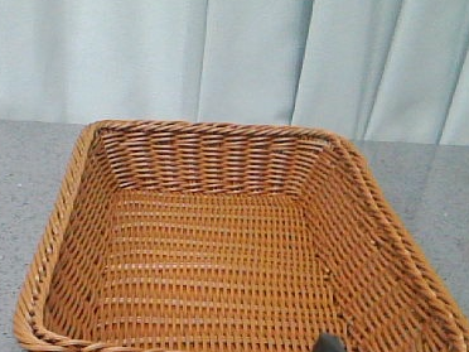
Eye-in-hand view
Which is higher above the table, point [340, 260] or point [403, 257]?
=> point [403, 257]
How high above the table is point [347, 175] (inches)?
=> 2.4
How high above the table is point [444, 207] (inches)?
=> 0.0
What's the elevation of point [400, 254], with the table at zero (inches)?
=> 2.5
